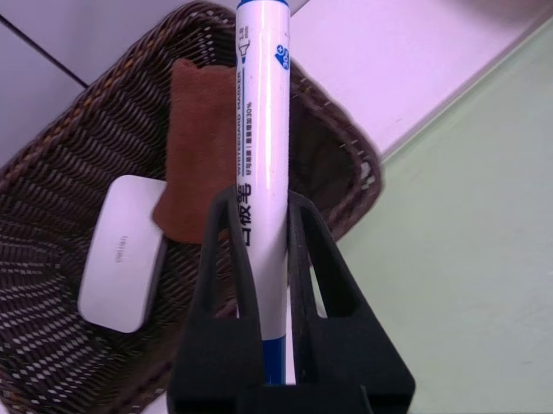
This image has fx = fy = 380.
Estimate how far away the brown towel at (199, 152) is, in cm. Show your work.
Actual size ≈ 13.0 cm
Edges: (188, 242), (211, 66)
Size in the image = sqrt((211 - 188)^2 + (242 - 66)^2) = 177 px
Depth = focal length * actual size / size in the image = 380 * 13.0 / 177 = 27.9 cm
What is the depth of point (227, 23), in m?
0.264
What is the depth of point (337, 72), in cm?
35.4
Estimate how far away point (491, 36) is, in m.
0.323
